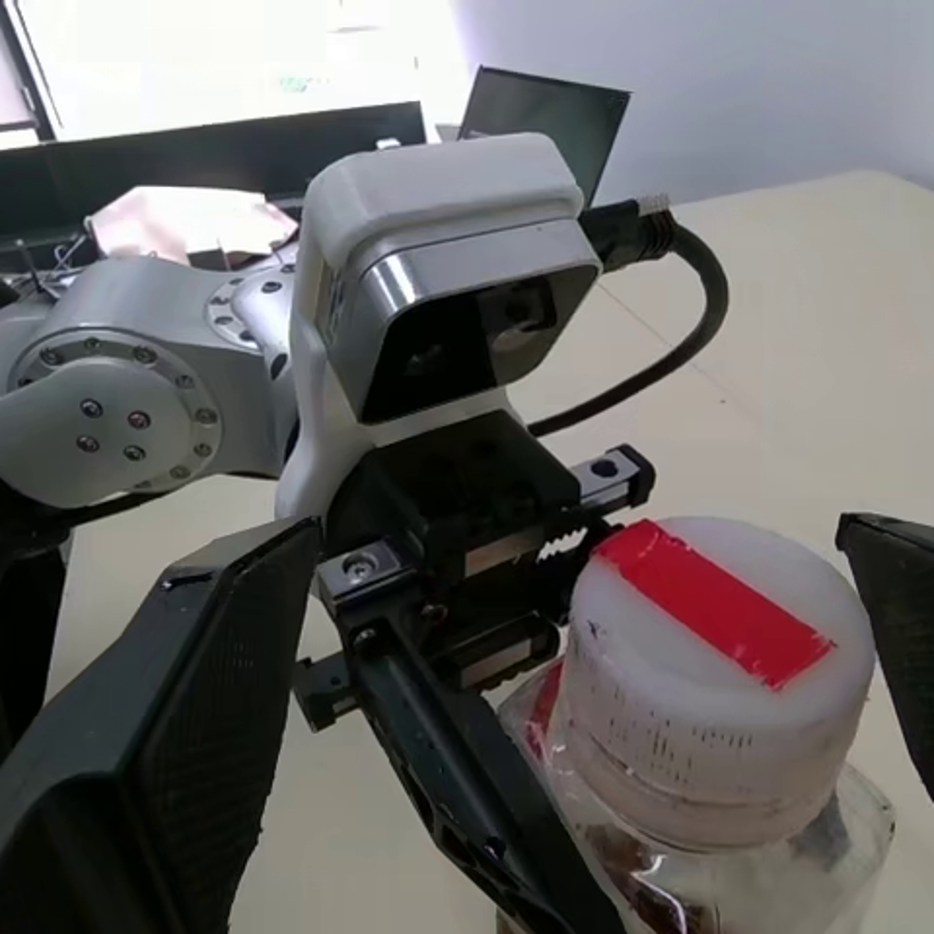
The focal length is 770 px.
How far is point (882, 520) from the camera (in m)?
0.092
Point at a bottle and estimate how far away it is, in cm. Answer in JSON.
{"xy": [689, 734], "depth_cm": 8.6}
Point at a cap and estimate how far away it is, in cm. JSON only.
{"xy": [718, 660], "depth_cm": 9.0}
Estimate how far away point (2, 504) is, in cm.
23.2
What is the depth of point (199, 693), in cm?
6.5
